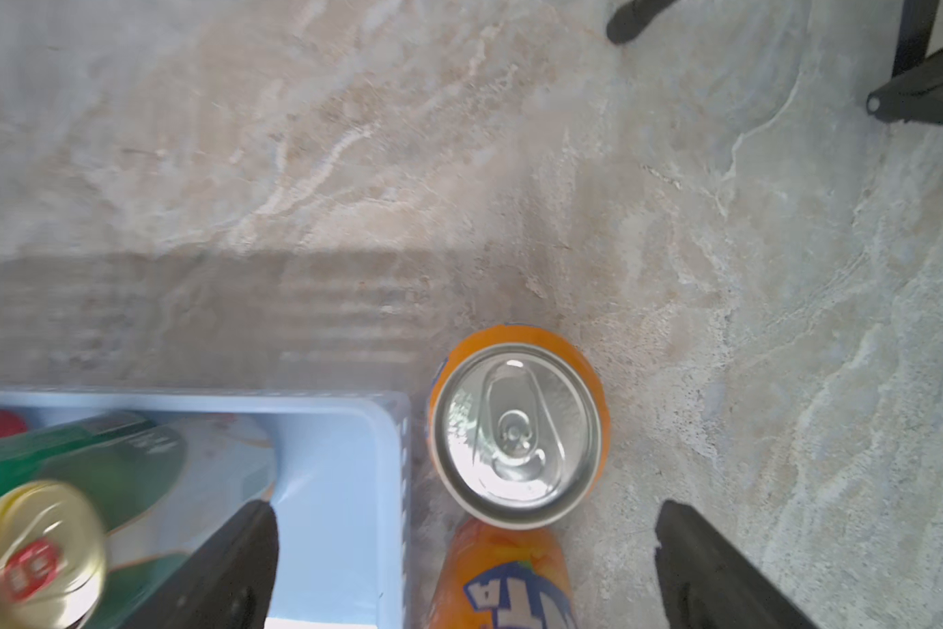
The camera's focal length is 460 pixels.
How far away along the pointing direction is the orange can at pixel column 518, row 419 from the gripper fingertips? Answer in centimeters. A rough figure will do. Just the number.
5
Align with the orange can at pixel column 518, row 419: left or right?
right
